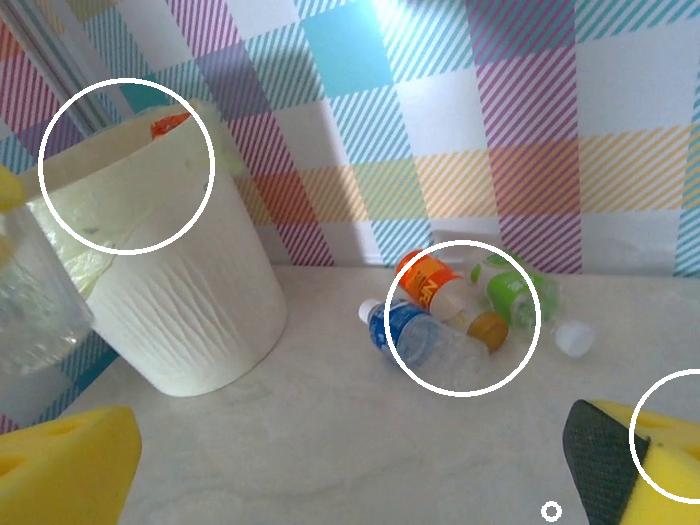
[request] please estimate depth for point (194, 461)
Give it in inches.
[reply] 18.5
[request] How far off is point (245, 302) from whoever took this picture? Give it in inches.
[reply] 20.6
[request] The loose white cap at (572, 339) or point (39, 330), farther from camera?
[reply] loose white cap at (572, 339)
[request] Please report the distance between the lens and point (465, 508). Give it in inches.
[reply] 13.5
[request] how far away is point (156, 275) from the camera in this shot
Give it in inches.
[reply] 17.3
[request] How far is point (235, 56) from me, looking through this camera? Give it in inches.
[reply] 20.9
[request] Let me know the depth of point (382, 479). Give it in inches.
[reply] 15.1
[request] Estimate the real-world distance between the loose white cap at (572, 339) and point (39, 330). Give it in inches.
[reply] 16.1
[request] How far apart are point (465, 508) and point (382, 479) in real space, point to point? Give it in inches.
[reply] 3.0
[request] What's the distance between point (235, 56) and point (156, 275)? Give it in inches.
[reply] 11.4
